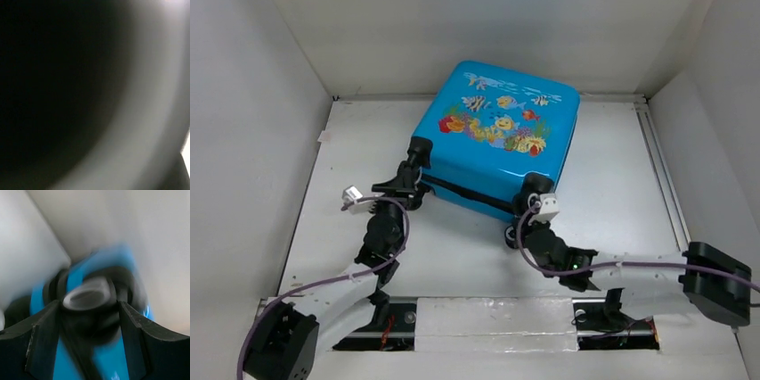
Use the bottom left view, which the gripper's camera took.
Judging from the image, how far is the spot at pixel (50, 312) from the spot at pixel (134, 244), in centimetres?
55 centimetres.

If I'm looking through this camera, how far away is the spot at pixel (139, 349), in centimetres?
8 centimetres.

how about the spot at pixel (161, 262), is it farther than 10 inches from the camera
Yes.

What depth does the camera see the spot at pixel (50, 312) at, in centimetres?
11 centimetres.

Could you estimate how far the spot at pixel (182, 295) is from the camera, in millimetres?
754 millimetres.

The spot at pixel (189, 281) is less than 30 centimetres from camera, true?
No.

